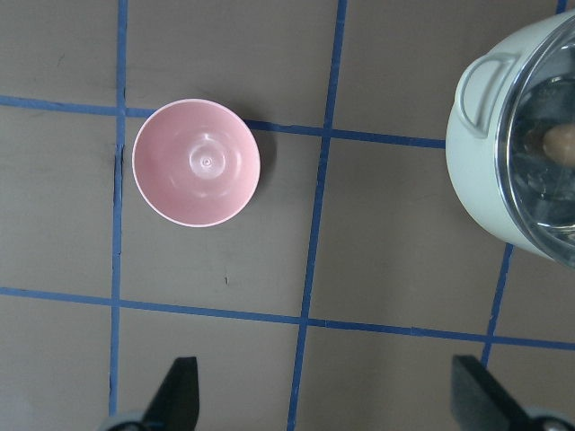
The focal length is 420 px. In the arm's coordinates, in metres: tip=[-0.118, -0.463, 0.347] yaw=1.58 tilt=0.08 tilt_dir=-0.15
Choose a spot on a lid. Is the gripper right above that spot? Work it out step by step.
Lid: pixel (535, 135)
Spot straight below the gripper: (303, 211)
Offset right in the picture: about 0.242 m
Offset up in the picture: about 0.087 m
Picture right, in the arm's axes = (cos(yaw), sin(yaw)) = (cos(1.58), sin(1.58)) = (-0.009, 1.000)
Picture up, in the arm's axes = (-sin(yaw), cos(yaw)) = (-1.000, -0.009)
Move = offset right * picture right + offset up * picture up = 0.242 * (-0.009, 1.000) + 0.087 * (-1.000, -0.009) = (-0.089, 0.241) m
Goal = tip + move = (-0.118, -0.463) + (-0.089, 0.241) = (-0.207, -0.222) m
Distance to move = sqrt((-0.089)^2 + 0.241^2) = 0.257 m
Lined up (within 0.02 m)? 0.257 >= 0.02, so no
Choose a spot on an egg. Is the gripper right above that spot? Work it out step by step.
Egg: pixel (560, 136)
Spot straight below the gripper: (303, 211)
Offset right in the picture: about 0.262 m
Offset up in the picture: about 0.086 m
Picture right, in the arm's axes = (cos(yaw), sin(yaw)) = (cos(1.58), sin(1.58)) = (-0.009, 1.000)
Picture up, in the arm's axes = (-sin(yaw), cos(yaw)) = (-1.000, -0.009)
Move = offset right * picture right + offset up * picture up = 0.262 * (-0.009, 1.000) + 0.086 * (-1.000, -0.009) = (-0.088, 0.261) m
Goal = tip + move = (-0.118, -0.463) + (-0.088, 0.261) = (-0.206, -0.202) m
Distance to move = sqrt((-0.088)^2 + 0.261^2) = 0.275 m
Lined up (within 0.02 m)? 0.275 >= 0.02, so no
